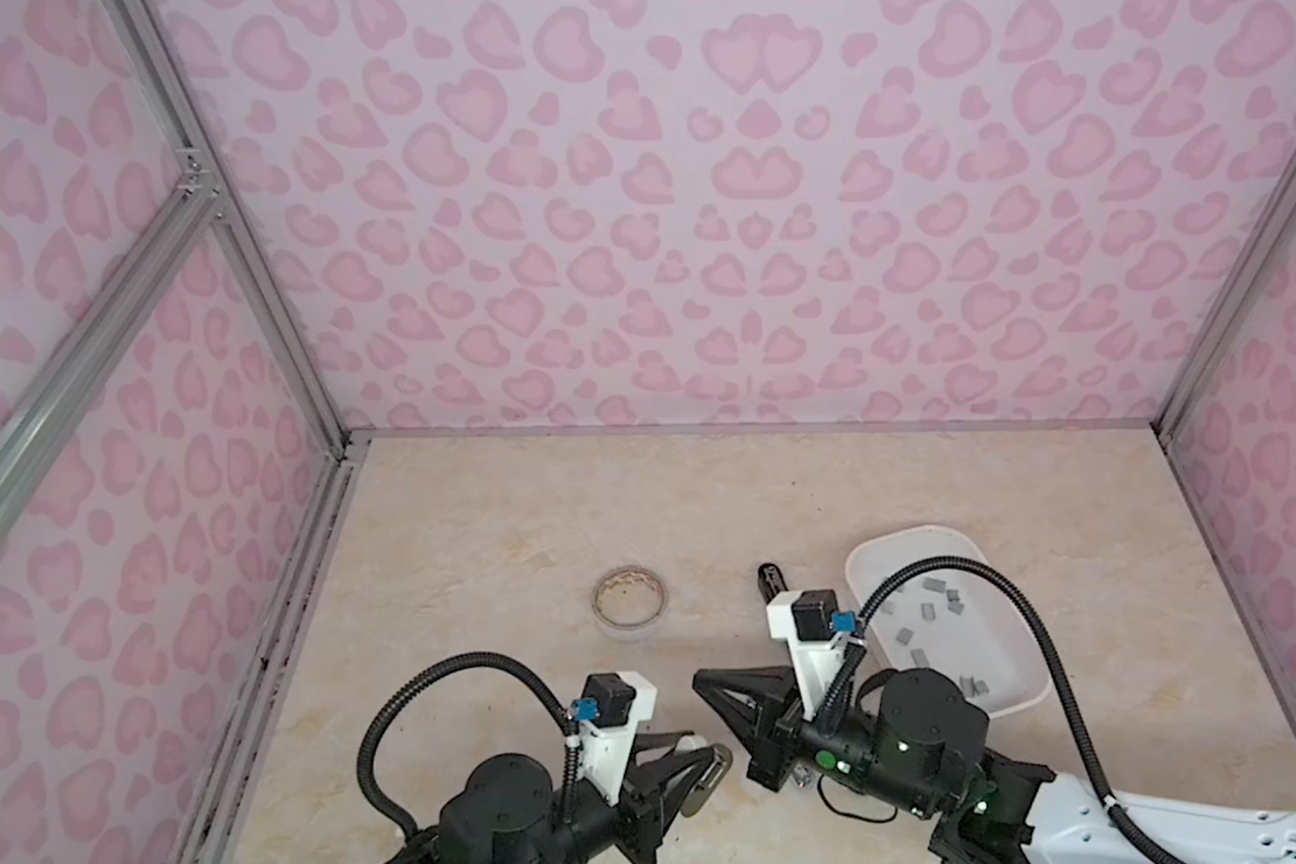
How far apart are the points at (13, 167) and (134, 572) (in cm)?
37.7
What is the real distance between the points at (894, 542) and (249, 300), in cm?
83.1
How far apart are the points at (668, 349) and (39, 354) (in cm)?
67.1
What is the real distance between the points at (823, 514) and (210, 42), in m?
0.844
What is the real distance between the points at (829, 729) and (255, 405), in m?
0.845
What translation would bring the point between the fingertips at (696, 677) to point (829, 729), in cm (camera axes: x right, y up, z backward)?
9.7, -1.9, 9.1
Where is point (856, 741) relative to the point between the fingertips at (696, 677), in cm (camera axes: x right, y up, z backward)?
11.9, -3.2, 7.6
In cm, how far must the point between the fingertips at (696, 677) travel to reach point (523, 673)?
17.2
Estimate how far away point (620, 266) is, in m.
1.074
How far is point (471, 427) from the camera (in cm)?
126.7
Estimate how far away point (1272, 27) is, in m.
0.867
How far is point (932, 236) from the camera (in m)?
1.045
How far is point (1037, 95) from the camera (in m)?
0.918
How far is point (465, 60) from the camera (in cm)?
88.8
